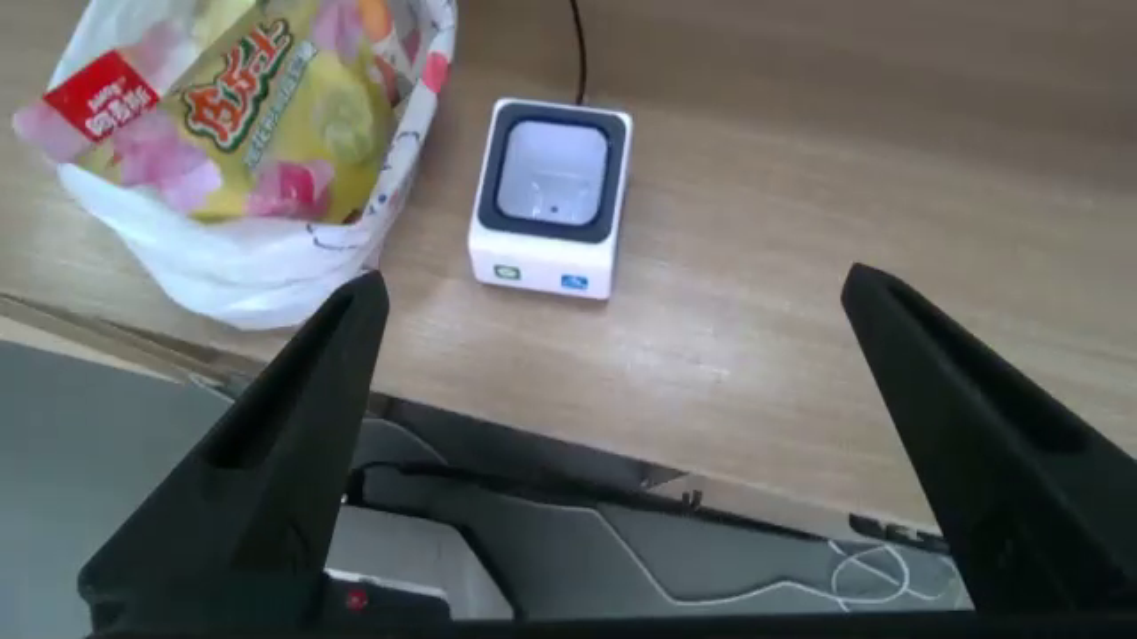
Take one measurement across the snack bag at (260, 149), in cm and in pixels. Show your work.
Physical span ~ 16.3 cm
Edges: (185, 214), (372, 53)
Span in the image = sqrt((372 - 185)**2 + (214 - 53)**2) = 247 px
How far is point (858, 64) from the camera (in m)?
0.47
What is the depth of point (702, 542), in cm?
114.9
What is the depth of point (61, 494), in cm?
106.4
